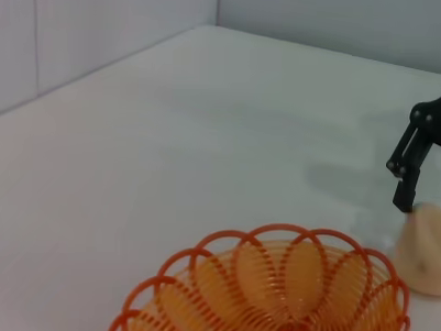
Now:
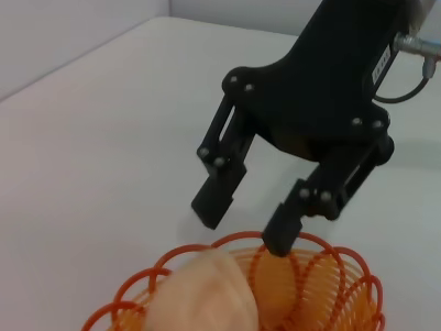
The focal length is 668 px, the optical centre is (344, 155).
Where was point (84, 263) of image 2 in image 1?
[126, 245]
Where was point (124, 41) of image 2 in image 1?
[171, 41]
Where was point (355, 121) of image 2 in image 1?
moved
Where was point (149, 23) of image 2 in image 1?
[194, 26]
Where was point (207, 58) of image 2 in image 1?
[248, 64]
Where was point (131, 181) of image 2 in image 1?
[172, 173]
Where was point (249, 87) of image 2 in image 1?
moved
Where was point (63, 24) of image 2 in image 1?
[116, 21]
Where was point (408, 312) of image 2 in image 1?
[427, 318]
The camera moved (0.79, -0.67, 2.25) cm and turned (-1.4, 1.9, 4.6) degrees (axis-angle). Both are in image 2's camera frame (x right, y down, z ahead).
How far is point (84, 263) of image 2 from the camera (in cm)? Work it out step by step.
In image 1: (126, 245)
Lens distortion: small
Corrected for the turn = (126, 245) rotated by (1.4, -1.9, -4.6) degrees = (109, 248)
Parallax in x = 109 - 84 = 25 px
Pixels from centre = 109 - 344 = -235 px
Depth = (focal length * move right - pixels from centre * move ahead) / parallax = (668 * 0.79 - (-235) * 2.25) / 25 = (527.72 - (-528.75)) / 25 = 1056.47 / 25 = 42.3 cm
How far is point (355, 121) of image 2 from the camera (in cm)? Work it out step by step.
In image 1: it moved, so can't triangulate
Depth ~ 29.6 cm
